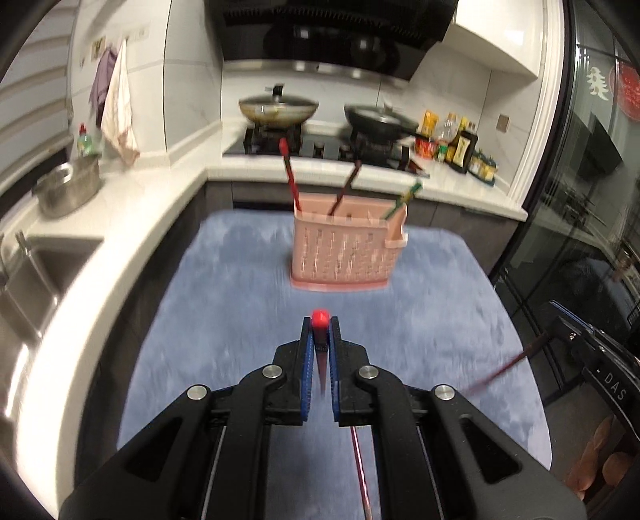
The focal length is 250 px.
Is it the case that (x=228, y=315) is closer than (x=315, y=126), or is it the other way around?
(x=228, y=315)

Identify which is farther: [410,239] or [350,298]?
[410,239]

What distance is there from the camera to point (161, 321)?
0.33 meters

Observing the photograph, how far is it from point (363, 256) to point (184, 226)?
0.49 meters

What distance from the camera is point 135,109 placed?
0.49m

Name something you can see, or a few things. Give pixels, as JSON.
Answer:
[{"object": "red chopstick", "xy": [320, 318]}]

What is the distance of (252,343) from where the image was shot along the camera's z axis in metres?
0.34

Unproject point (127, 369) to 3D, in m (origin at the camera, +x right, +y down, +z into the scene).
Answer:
(-0.357, 0.202, 0.317)

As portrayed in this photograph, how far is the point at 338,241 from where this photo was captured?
36.4 cm

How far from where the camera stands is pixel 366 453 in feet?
0.77

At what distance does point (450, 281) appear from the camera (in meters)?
0.49

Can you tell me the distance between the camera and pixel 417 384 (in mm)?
311

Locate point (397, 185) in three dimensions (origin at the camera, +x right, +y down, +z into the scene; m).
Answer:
(0.249, -0.242, 0.744)

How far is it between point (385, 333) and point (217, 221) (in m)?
0.44

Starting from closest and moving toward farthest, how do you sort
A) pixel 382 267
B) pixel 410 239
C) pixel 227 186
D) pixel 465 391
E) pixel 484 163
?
pixel 465 391 → pixel 382 267 → pixel 410 239 → pixel 227 186 → pixel 484 163

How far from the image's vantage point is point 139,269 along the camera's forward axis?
36.4cm

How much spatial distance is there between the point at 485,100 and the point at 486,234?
0.87 meters

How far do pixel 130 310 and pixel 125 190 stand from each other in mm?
390
